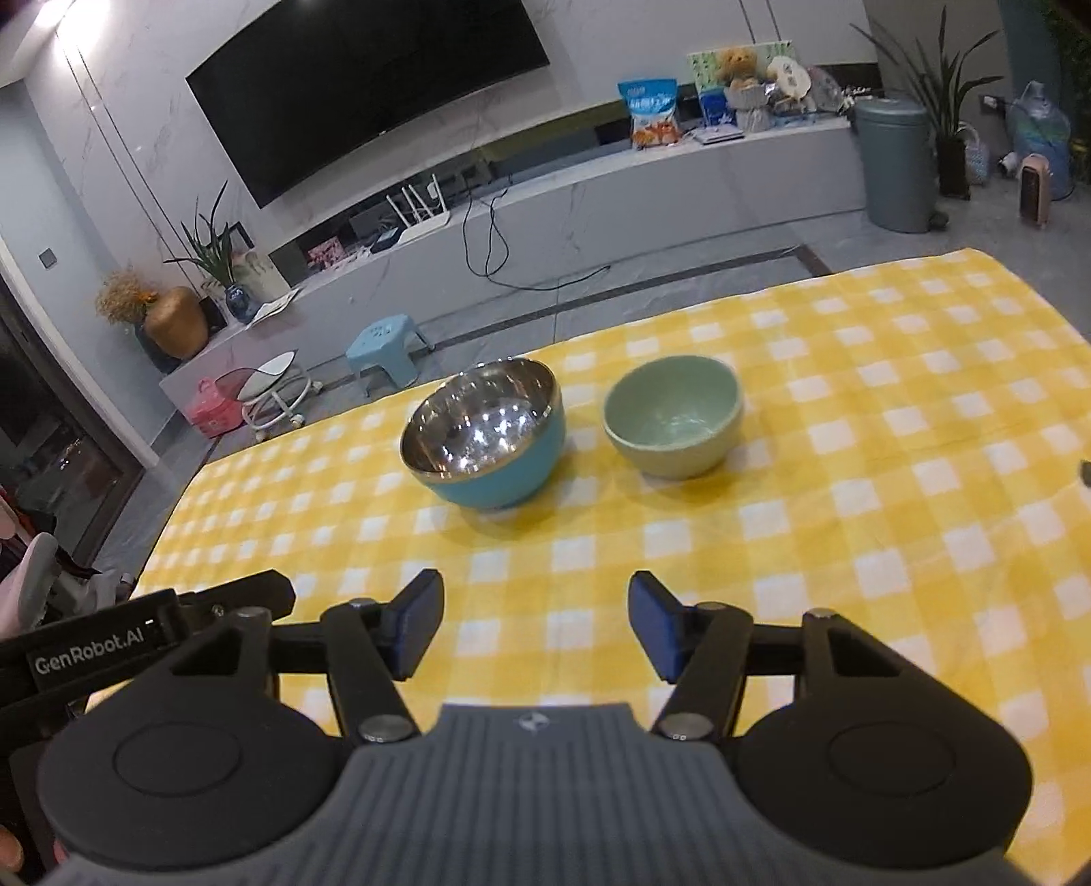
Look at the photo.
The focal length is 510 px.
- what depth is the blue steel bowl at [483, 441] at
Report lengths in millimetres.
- 384 millimetres.
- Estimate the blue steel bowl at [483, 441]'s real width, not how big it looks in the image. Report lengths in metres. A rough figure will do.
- 0.11 metres.
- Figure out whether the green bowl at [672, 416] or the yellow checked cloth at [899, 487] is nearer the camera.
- The yellow checked cloth.
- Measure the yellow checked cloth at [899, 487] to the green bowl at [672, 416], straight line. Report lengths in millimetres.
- 171 millimetres.
